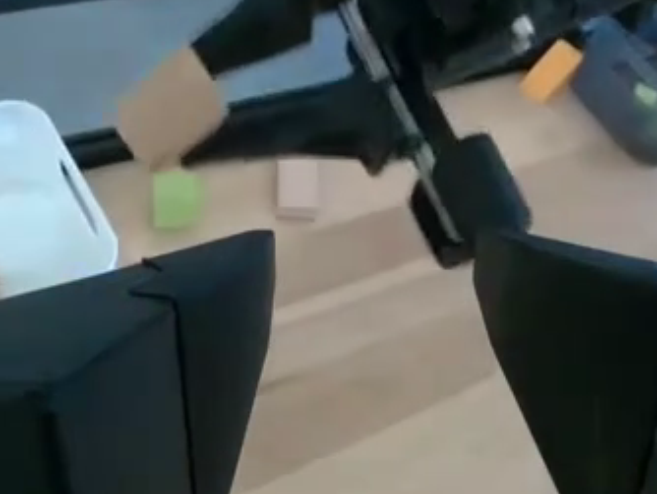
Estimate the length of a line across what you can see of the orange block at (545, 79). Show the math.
True size: about 6.5 cm
Opposite edges: (528, 97), (578, 47)
Apparent size = sqrt((578 - 528)^2 + (97 - 47)^2) = 71 px
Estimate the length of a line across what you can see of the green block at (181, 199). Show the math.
True size: about 3.3 cm
Opposite edges: (152, 199), (201, 199)
Apparent size = 201 - 152 = 49 px
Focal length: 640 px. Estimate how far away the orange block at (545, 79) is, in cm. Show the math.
Depth = focal length * true size / apparent size = 640 * 6.5 / 71 = 58.6 cm
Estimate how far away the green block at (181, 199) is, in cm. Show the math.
Depth = focal length * true size / apparent size = 640 * 3.3 / 49 = 43.1 cm
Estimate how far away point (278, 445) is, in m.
0.36
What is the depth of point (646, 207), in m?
0.53
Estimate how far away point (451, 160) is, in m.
0.21
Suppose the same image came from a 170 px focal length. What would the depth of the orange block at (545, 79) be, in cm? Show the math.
Depth = focal length * true size / apparent size = 170 * 6.5 / 71 = 15.6 cm
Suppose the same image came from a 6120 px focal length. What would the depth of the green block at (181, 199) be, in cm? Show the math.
Depth = focal length * true size / apparent size = 6120 * 3.3 / 49 = 412.2 cm
